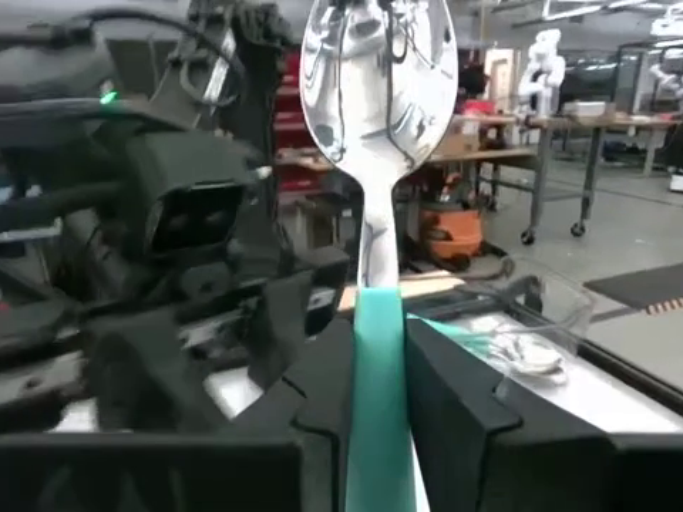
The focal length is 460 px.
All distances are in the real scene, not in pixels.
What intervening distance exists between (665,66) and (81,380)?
6283 mm

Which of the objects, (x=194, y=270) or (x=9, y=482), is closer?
(x=9, y=482)

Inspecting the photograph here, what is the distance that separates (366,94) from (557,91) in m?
3.664

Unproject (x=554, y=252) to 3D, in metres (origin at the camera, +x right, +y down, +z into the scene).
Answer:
(1.594, -0.027, 3.487)

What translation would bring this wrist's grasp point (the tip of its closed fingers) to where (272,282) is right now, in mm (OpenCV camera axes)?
(-41, -6, 110)

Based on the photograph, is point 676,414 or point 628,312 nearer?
point 676,414

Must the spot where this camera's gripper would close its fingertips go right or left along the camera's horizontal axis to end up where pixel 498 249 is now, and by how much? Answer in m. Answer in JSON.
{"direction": "right", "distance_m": 1.144}

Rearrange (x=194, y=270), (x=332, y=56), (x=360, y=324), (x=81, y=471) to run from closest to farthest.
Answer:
(x=81, y=471)
(x=360, y=324)
(x=332, y=56)
(x=194, y=270)

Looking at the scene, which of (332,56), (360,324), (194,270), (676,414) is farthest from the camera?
(676,414)

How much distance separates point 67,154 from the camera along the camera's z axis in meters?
0.204

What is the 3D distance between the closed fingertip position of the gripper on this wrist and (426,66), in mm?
80

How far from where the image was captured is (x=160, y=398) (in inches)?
6.48

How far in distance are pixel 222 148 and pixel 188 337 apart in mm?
85

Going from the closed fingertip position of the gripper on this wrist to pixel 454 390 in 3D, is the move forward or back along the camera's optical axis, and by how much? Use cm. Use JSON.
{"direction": "back", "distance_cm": 3.9}

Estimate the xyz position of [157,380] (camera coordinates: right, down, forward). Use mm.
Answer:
(-67, 45, 165)

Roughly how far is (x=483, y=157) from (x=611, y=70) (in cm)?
253.9

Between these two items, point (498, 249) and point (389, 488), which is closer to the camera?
point (389, 488)

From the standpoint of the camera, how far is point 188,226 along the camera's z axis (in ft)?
0.656

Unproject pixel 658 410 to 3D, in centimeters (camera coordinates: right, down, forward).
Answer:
(34.1, 16.6, 50.0)

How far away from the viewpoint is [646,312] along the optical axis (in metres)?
2.609

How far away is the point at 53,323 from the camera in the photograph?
0.534 feet

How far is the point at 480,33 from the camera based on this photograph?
509.0 cm

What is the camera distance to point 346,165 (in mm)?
131

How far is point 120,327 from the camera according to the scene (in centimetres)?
16.7

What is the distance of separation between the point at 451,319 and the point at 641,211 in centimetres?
470.5

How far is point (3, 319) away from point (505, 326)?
61.3 centimetres

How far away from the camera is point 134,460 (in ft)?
0.112
